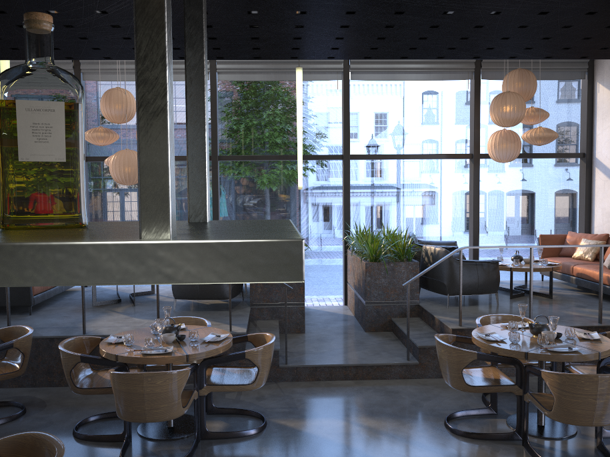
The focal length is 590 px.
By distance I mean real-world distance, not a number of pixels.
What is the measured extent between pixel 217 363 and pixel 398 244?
371 cm

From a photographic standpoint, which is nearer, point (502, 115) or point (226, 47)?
point (226, 47)

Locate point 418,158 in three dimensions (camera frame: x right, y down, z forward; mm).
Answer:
(1796, -1104, 9408)

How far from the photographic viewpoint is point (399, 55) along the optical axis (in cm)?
140

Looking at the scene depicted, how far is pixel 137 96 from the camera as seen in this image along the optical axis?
1.80ft

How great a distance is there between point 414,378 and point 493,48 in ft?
17.3

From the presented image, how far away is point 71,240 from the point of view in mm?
543

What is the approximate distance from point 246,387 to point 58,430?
167 centimetres

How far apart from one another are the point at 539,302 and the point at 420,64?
4051 millimetres

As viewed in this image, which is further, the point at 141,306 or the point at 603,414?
the point at 141,306

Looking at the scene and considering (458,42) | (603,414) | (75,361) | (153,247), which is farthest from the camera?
(75,361)

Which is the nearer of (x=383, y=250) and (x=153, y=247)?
(x=153, y=247)

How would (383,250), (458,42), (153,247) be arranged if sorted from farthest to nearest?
(383,250), (458,42), (153,247)

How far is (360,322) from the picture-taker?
8.05 metres

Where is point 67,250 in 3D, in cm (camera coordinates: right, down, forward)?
(-21, 2, 53)

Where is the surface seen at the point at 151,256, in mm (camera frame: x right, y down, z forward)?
(-139, 25, 535)

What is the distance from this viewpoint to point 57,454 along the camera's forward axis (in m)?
2.80

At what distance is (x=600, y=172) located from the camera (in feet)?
30.5

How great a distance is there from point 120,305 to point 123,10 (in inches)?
279

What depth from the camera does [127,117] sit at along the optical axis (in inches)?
309

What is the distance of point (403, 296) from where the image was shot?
762 centimetres

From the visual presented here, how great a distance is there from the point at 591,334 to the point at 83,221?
5141 millimetres

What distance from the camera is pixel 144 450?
14.9ft
